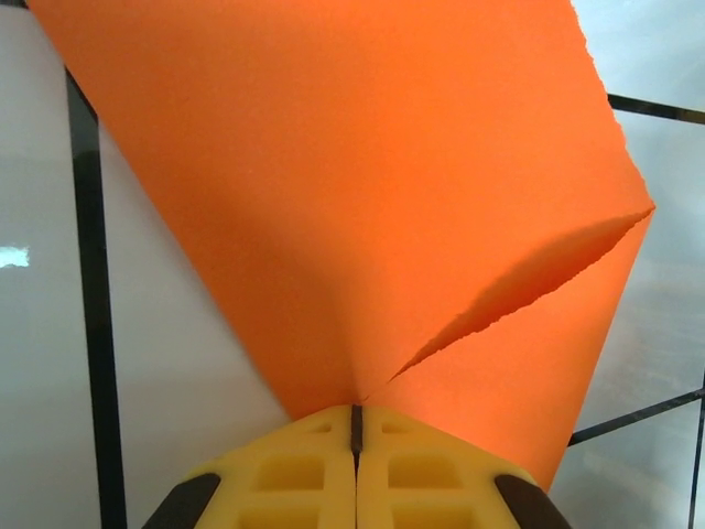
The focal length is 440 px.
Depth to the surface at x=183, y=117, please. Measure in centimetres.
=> 7.3
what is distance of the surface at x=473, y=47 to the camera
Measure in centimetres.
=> 9.6
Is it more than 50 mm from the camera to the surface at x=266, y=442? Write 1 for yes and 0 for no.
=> 1
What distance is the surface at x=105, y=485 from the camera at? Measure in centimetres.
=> 7.5
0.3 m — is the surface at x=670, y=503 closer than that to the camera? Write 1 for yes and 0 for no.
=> 1
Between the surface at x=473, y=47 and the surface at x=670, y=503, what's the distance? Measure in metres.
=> 0.180
